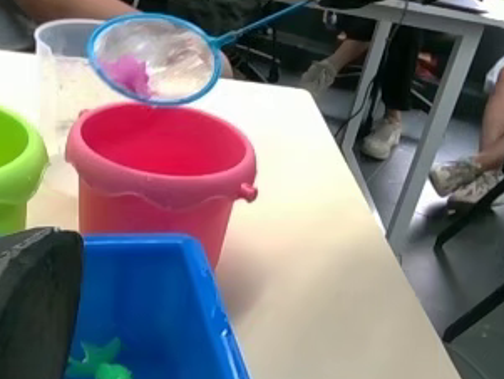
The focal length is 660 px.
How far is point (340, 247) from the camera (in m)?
0.496
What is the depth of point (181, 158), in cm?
42.7
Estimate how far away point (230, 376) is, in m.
0.252
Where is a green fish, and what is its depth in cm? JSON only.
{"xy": [111, 376], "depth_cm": 31.1}
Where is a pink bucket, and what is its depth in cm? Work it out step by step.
Location: (141, 181)
Endpoints: (66, 152), (252, 200)
Span in pixels = √((252 − 66)² + (200 − 152)²) = 192 px
Actual span ≈ 10.6 cm
Depth = focal length × actual span / span in pixels = 660 × 10.6 / 192 = 36.4 cm
